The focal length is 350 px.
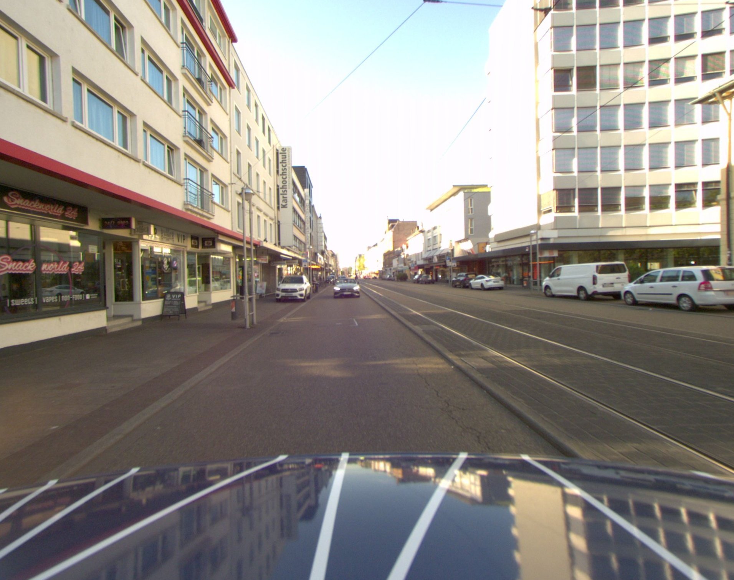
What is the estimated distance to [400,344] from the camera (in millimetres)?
8505

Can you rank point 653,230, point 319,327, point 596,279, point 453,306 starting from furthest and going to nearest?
point 653,230 > point 596,279 > point 453,306 > point 319,327

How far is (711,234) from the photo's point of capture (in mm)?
28296

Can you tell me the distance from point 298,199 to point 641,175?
125 feet

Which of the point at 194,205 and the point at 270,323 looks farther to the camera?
the point at 194,205

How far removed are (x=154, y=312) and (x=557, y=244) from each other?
1061 inches

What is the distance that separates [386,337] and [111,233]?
7798 mm

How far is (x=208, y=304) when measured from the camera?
16.7 m

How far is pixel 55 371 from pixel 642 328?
563 inches

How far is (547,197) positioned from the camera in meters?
30.1

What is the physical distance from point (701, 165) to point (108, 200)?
3801 centimetres

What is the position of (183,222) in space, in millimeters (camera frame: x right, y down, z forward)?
(-5730, -2115, 10417)

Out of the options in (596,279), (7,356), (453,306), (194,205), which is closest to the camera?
(7,356)

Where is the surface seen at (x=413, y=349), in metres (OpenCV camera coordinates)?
(0.99, 1.30, 7.92)

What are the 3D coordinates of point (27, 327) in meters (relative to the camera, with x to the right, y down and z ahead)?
(-6.99, 0.77, 6.77)

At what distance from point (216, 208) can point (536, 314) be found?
1546cm

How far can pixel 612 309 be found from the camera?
16205mm

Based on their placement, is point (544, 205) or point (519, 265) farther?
point (519, 265)

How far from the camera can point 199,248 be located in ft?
48.7

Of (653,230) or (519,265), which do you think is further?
(519,265)

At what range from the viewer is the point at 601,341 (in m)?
8.33

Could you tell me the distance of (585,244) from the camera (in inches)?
1070

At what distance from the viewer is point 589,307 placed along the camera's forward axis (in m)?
17.1
